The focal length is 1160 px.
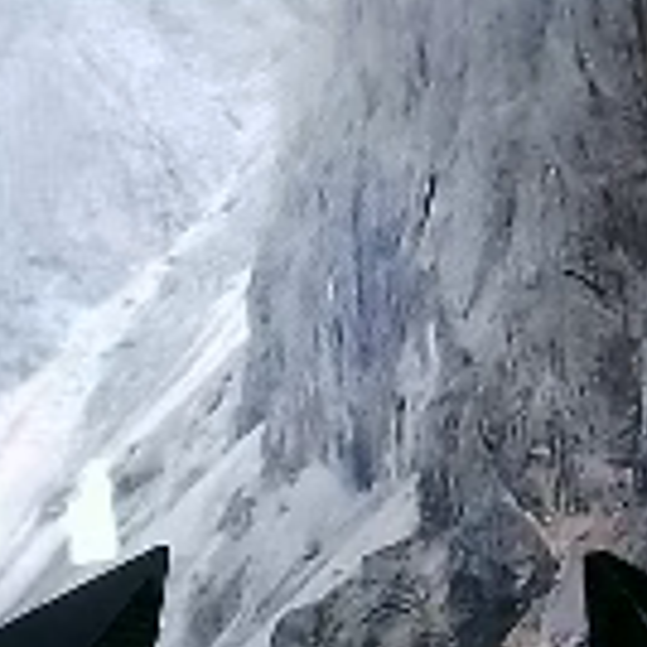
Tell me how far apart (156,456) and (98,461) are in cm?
1.9

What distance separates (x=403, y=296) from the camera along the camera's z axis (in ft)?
1.295

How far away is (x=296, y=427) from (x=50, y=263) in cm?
9.6

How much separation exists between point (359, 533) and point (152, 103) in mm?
159

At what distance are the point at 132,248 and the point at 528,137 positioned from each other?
0.452 ft

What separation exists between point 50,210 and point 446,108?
0.437 ft

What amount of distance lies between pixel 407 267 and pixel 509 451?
75mm

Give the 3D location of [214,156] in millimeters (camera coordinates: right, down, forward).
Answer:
(-35, -54, 379)

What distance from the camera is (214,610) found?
39.2 cm

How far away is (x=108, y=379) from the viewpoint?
0.379 meters

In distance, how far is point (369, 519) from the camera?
40.0cm

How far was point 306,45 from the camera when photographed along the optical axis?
0.381m

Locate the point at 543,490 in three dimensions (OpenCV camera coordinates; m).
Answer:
(0.079, 0.060, 0.412)

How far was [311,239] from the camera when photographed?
38.7 cm

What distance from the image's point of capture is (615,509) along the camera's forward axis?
1.373ft

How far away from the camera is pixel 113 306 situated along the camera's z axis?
0.377 meters

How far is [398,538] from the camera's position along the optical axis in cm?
40.3

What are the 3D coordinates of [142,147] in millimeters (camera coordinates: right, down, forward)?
(-57, -56, 375)
